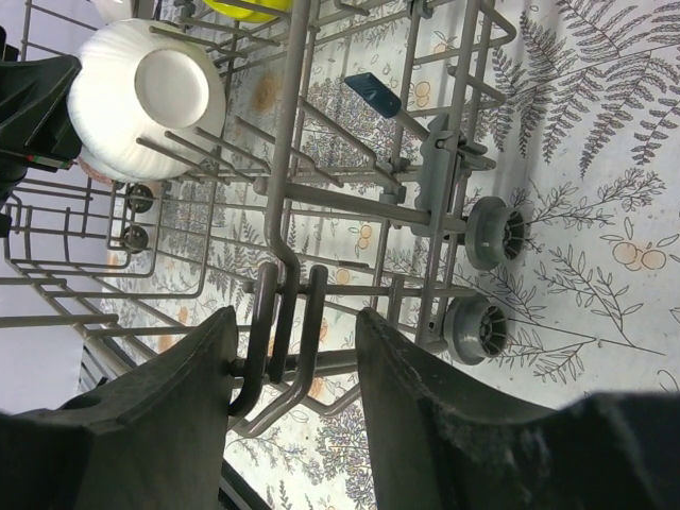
1. Not the length, the width: how wide is the white bowl at x=146, y=92? (Unit: millimeters) Answer in a sentence.
For the white bowl at x=146, y=92, the width is 109 mm.
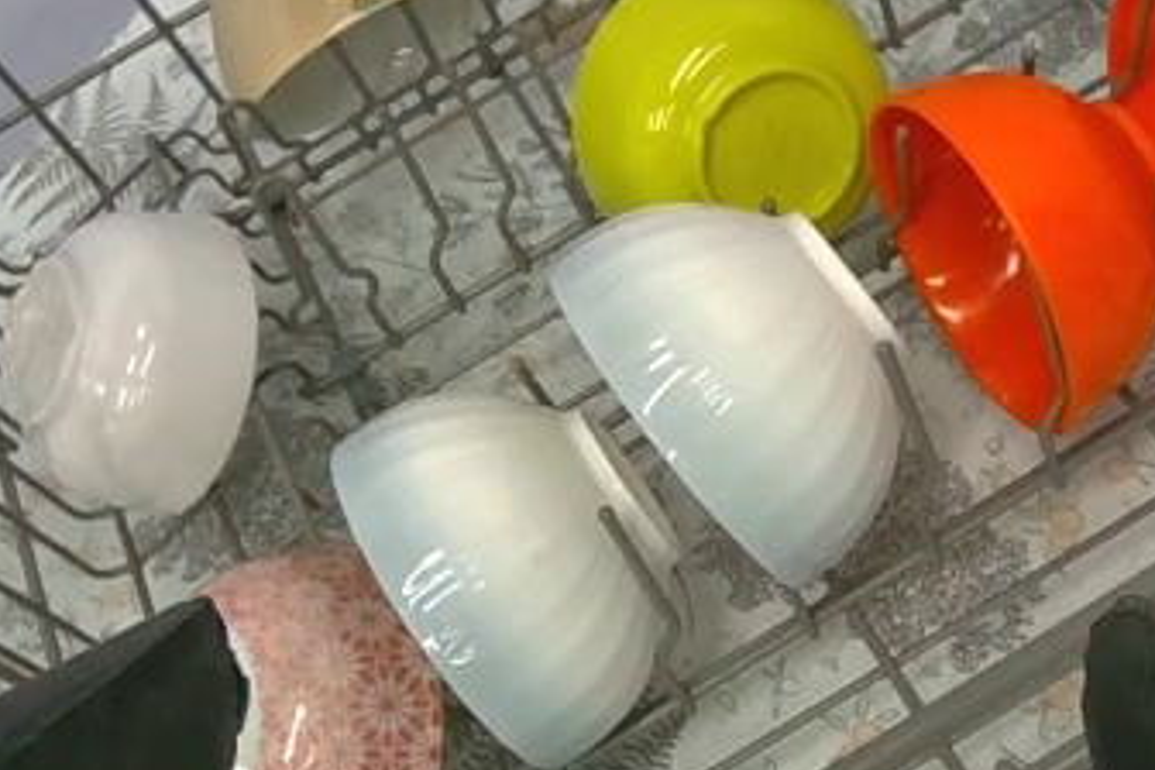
2. Not the length, the width: how wide is the white ribbed bowl at x=482, y=476? (Unit: millimeters) Answer in a sentence.
For the white ribbed bowl at x=482, y=476, the width is 75 mm.
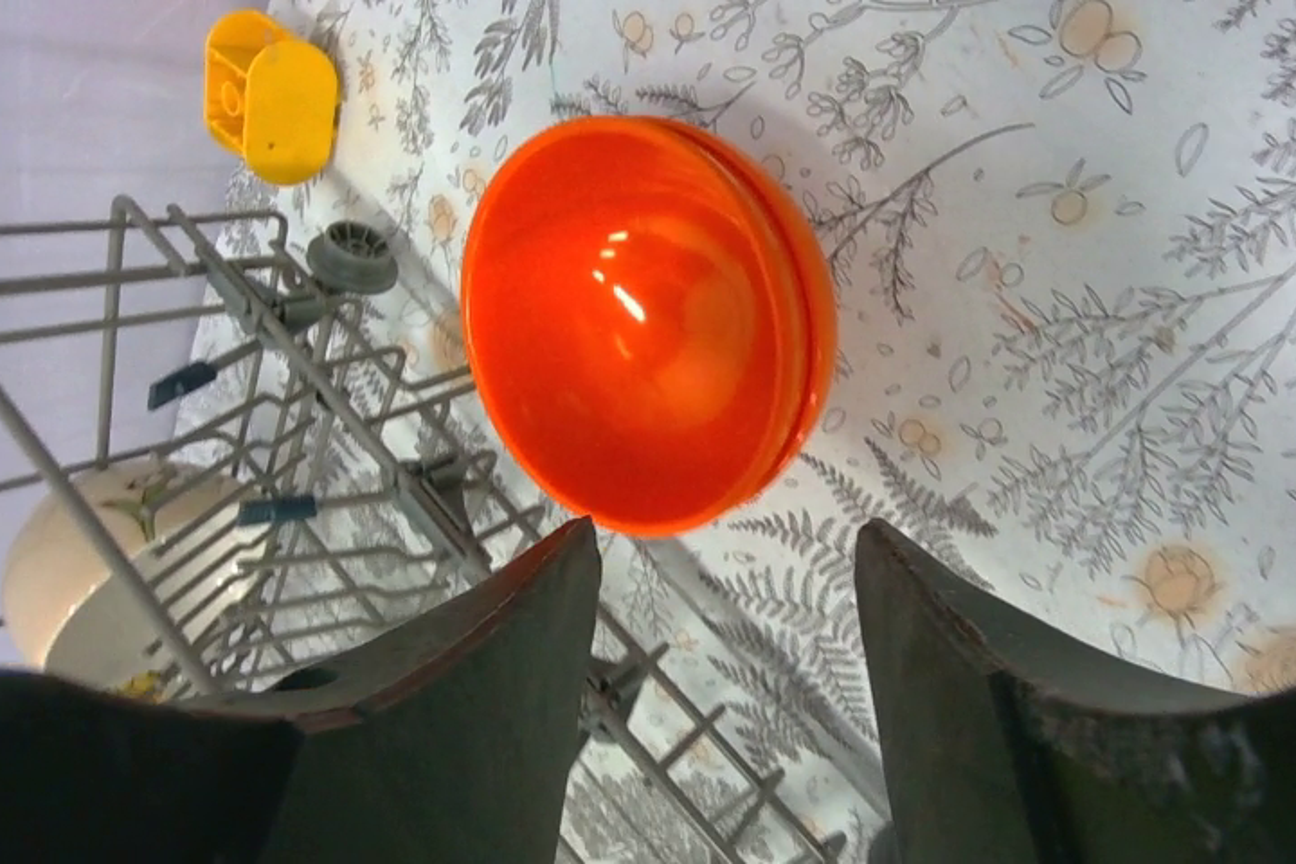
3. Not the length, the width: how wide is the bowl at x=650, y=332? (Unit: millimeters) Answer in a sentence.
For the bowl at x=650, y=332, the width is 109 mm.
